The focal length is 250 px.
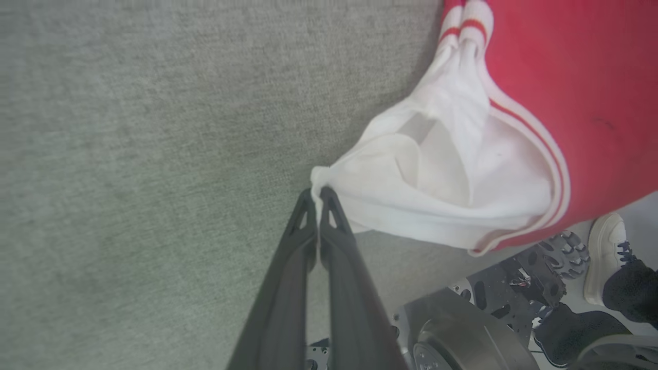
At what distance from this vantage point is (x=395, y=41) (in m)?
0.112

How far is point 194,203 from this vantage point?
0.102 m

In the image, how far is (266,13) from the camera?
0.095 m

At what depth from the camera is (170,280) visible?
10.6cm

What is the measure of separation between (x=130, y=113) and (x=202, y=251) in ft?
0.199

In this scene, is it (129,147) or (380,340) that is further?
(129,147)

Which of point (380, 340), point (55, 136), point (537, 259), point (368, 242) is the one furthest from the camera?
point (537, 259)

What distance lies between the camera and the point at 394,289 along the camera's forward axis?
0.151 metres

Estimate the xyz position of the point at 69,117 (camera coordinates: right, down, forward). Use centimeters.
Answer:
(-9.0, -2.1, 8.4)

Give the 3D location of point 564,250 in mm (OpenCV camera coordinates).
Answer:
(390, 120, 395)

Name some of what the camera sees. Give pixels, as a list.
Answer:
- garment (591,77)

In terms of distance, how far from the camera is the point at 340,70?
4.21 inches

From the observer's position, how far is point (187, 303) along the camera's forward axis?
0.110 m

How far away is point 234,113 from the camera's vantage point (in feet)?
0.324

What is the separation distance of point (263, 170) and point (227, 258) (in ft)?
0.141

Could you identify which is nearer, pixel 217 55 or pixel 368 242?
pixel 217 55

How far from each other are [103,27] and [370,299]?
12.1 cm
